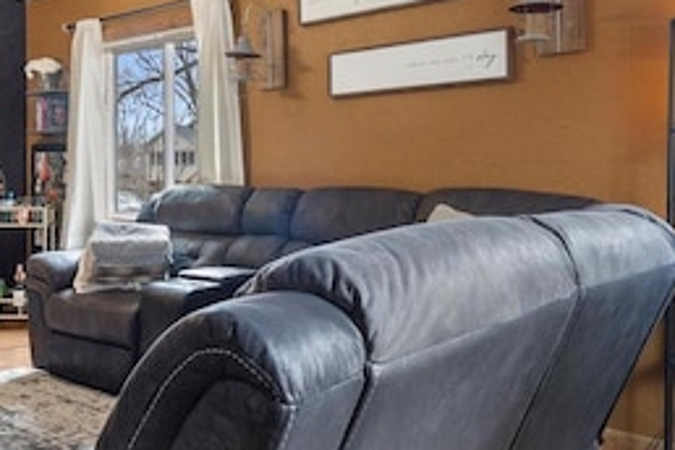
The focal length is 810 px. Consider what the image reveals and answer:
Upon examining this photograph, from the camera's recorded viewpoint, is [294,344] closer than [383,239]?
Yes

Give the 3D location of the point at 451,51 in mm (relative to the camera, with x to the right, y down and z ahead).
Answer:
(492, -790, 3735)

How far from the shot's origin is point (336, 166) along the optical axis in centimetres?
424

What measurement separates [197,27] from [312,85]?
3.01ft

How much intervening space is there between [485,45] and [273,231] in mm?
1379

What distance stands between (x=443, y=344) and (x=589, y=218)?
71cm

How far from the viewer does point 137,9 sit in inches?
205

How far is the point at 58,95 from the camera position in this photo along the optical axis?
5709 millimetres

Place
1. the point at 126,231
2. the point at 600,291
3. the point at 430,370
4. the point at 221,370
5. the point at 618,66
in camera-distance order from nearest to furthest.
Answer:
the point at 221,370 < the point at 430,370 < the point at 600,291 < the point at 618,66 < the point at 126,231

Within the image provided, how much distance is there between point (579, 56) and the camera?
11.1 ft

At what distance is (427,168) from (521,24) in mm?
763

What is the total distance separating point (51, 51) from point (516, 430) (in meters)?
5.26

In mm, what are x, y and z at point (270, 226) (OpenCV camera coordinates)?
(-362, 2, 4182)

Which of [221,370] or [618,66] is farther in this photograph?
[618,66]

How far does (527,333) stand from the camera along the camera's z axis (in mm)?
1231

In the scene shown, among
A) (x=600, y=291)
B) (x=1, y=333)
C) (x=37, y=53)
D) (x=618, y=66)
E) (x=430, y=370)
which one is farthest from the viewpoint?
(x=37, y=53)

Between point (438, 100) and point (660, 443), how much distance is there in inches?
65.5

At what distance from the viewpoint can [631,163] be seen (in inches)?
128

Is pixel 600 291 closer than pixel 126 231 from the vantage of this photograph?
Yes

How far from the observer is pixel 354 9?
4063 millimetres

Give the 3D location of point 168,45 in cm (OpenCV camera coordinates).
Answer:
(-113, -120, 524)

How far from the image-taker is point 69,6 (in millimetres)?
5662

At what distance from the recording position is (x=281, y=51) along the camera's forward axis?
4.39 metres
